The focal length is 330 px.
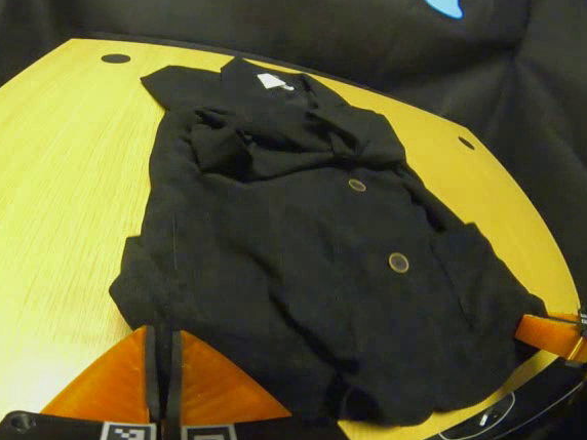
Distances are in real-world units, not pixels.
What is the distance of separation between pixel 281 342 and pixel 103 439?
0.129 m

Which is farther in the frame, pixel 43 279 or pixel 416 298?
pixel 416 298

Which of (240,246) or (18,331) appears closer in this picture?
(18,331)

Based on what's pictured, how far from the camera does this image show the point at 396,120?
668 millimetres

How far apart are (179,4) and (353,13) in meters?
0.462

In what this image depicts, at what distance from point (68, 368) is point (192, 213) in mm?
144

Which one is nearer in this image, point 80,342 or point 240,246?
point 80,342

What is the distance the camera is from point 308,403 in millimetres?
153

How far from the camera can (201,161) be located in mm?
258

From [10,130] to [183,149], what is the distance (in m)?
0.187

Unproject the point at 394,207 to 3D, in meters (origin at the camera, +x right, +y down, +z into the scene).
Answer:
(0.102, -0.012, 0.313)

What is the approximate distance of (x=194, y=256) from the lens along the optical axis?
0.648ft

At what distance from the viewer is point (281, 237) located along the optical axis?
0.228 meters

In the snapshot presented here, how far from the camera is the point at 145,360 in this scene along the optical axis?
10.3 centimetres

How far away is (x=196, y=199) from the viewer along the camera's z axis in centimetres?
23.3

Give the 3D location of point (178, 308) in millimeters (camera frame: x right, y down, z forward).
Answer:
(-59, 56, 163)

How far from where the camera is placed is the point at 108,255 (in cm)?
18.0

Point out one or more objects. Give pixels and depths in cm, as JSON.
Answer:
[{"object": "garment", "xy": [305, 237], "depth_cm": 23.7}]
